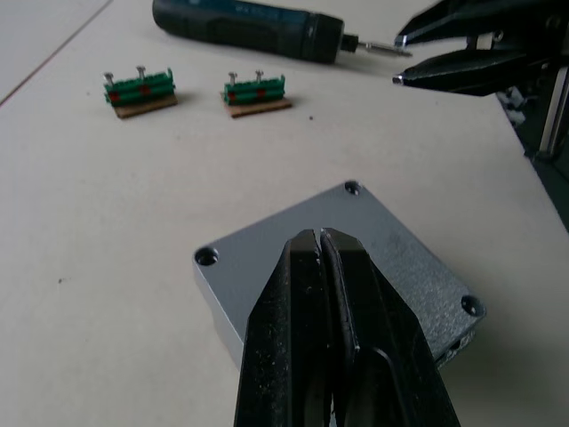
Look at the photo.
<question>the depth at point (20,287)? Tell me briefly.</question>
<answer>Point (20,287) has a depth from the camera of 157mm.</answer>
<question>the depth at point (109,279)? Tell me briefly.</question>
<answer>Measured from the camera, point (109,279) is 166mm away.</answer>
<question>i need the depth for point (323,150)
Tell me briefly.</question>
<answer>The picture puts point (323,150) at a depth of 244mm.</answer>
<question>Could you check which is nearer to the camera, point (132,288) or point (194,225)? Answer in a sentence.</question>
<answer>Looking at point (132,288) and point (194,225), what sits nearer the lens is point (132,288).</answer>
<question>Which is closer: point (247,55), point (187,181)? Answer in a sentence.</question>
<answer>Weighing point (247,55) against point (187,181) for camera distance, the nearer is point (187,181).</answer>
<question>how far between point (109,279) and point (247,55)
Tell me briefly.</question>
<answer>Between point (109,279) and point (247,55), the distance is 232mm.</answer>
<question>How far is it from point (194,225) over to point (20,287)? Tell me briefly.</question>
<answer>Between point (194,225) and point (20,287), the distance is 83mm.</answer>
